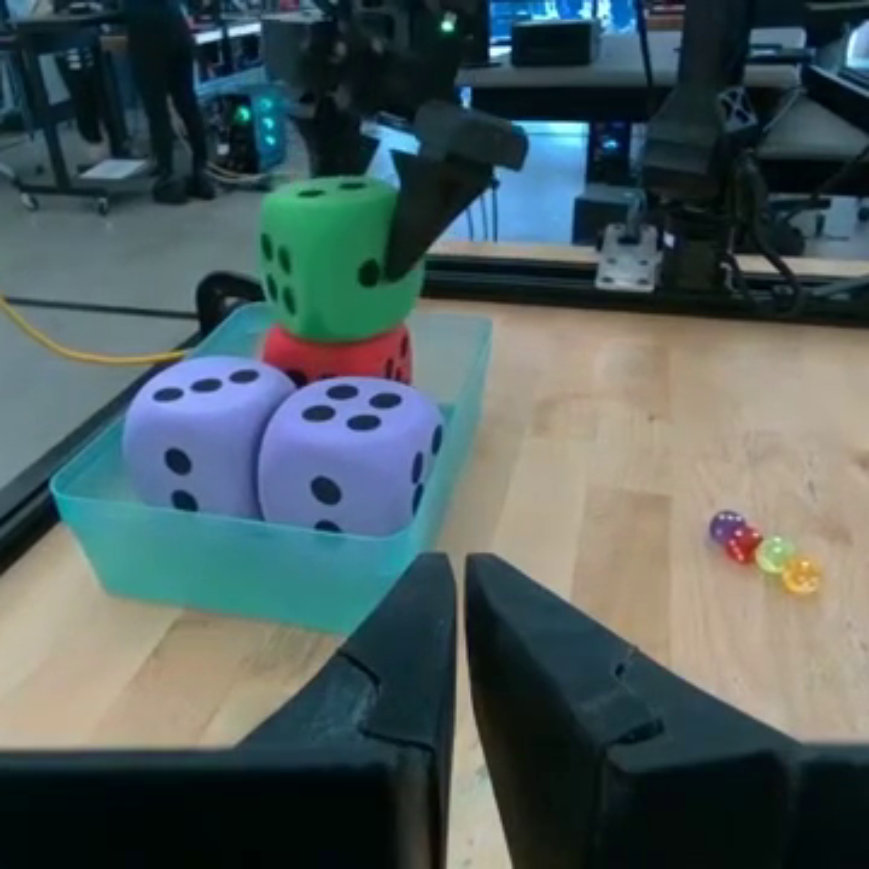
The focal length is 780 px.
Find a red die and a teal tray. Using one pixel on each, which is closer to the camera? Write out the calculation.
Red die: pixel (358, 356), depth ≈ 46.8 cm
Teal tray: pixel (237, 561), depth ≈ 35.9 cm
Compare the depths: 35.9 < 46.8
Closer: teal tray
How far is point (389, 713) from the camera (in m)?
0.064
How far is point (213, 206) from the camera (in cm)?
413.2
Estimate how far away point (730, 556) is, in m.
0.413
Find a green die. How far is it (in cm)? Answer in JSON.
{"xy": [336, 257], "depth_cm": 43.8}
